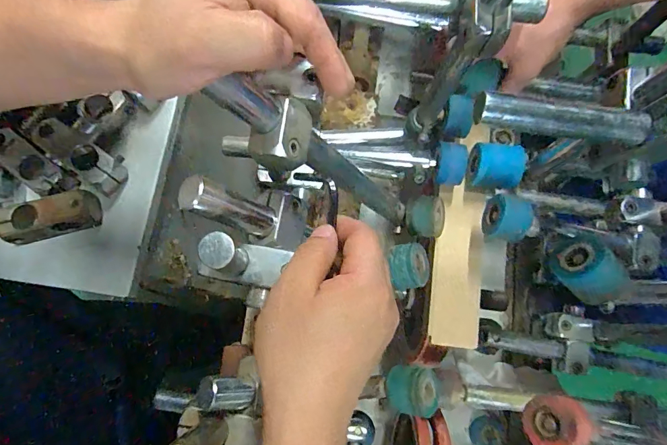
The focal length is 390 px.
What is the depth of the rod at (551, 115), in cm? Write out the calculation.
Edge pixels: (474, 107), (650, 131)
Real span ≈ 12.6 cm
Span in pixels = √((650 - 474)² + (131 - 107)²) = 178 px
Depth = focal length × real span / span in pixels = 390 × 12.6 / 178 = 27.6 cm
